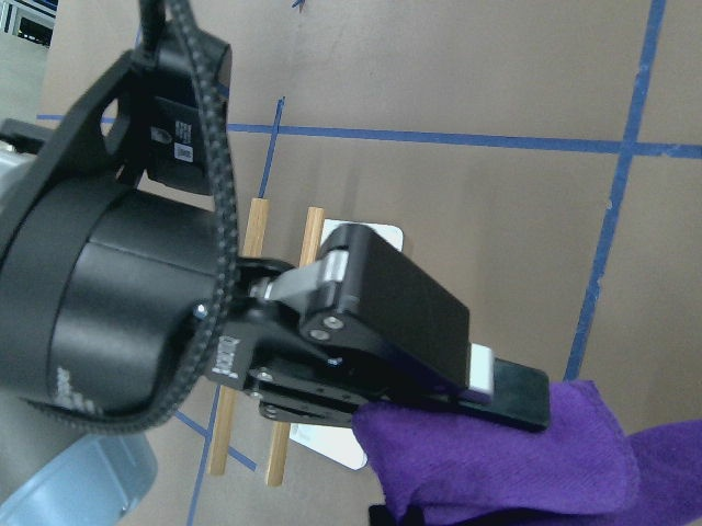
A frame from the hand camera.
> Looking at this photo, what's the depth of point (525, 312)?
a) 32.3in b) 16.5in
b
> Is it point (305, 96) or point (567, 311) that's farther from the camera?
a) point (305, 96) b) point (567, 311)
a
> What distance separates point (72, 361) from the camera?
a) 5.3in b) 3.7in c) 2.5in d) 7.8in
a
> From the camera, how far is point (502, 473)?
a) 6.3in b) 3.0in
a
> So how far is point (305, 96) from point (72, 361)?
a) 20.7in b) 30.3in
a
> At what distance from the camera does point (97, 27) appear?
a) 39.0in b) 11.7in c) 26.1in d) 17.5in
a
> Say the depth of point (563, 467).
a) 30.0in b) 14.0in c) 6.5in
c
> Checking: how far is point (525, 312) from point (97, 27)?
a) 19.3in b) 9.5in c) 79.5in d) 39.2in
d
